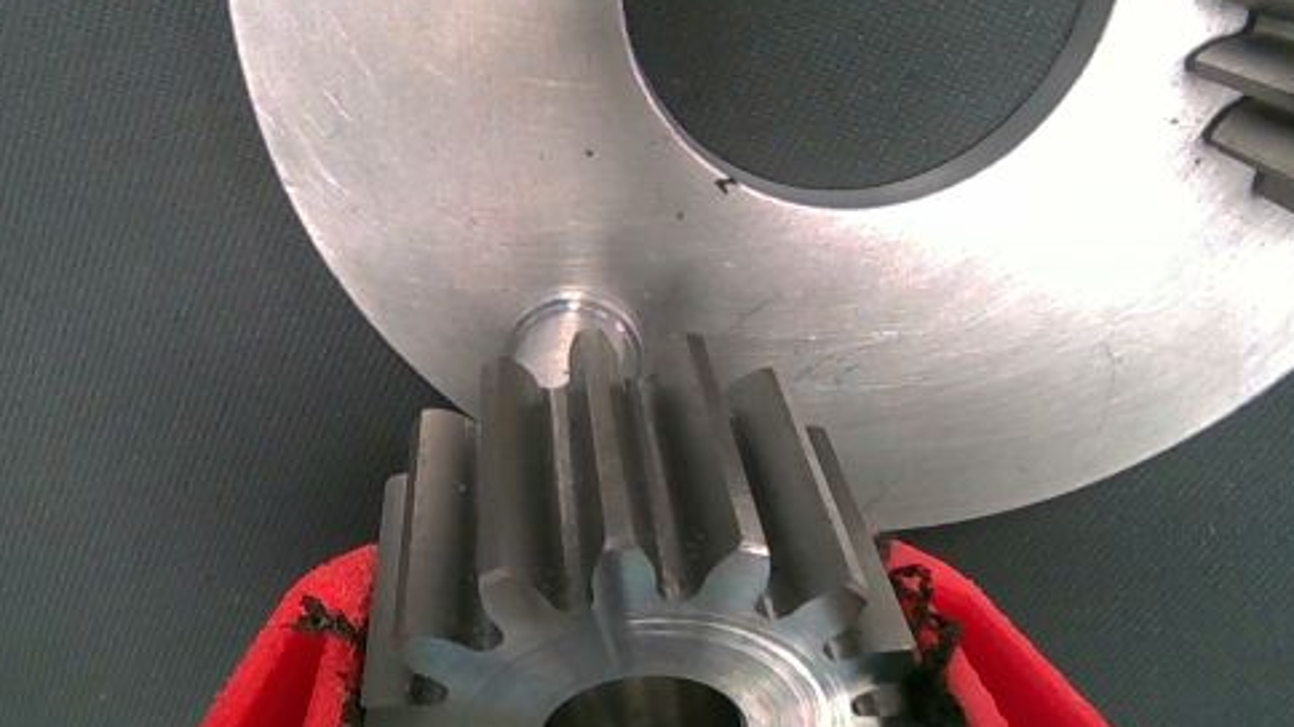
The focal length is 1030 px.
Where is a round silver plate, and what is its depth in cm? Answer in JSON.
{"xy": [1001, 335], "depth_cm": 11.9}
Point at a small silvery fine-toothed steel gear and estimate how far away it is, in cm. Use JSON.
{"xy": [637, 637], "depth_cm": 7.3}
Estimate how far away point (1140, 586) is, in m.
0.140
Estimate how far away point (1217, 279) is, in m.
0.114
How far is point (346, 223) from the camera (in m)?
0.121
